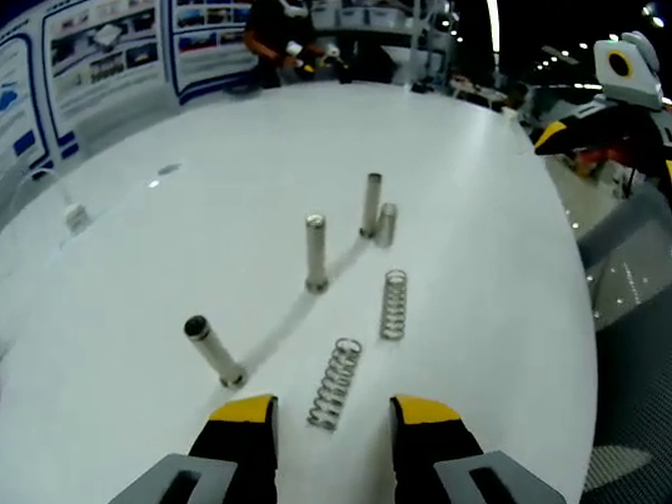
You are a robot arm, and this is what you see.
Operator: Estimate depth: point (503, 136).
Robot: 66.1 centimeters
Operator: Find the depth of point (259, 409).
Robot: 8.8 centimeters
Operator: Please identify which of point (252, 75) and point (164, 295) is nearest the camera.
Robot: point (164, 295)
